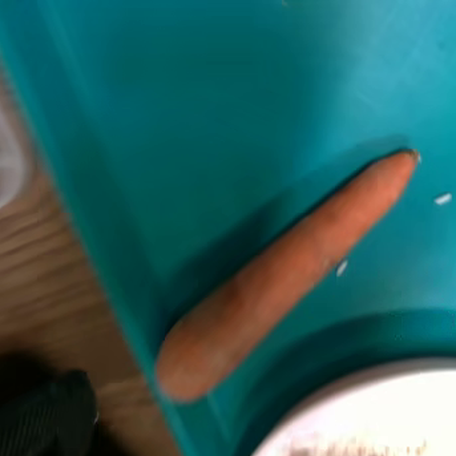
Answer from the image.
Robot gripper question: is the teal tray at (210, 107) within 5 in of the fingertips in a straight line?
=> yes
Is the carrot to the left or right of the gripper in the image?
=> left
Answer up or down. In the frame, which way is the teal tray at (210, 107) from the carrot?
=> up
